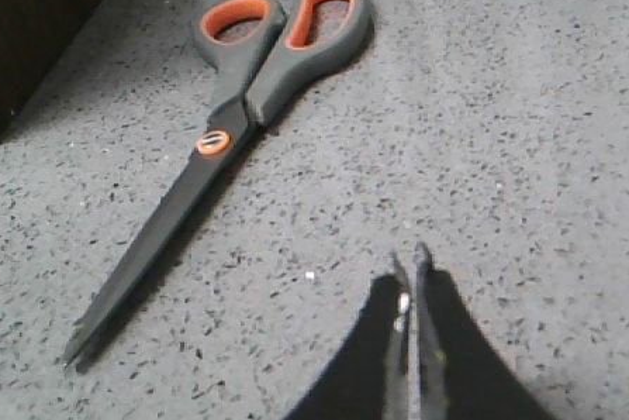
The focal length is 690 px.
### Would you say the scissors at (242, 99) is left or right of the gripper?
Left.

### Along the approach direction, how far must the gripper still advance to reach the scissors at (242, 99)? Use cm.
14.2 cm.

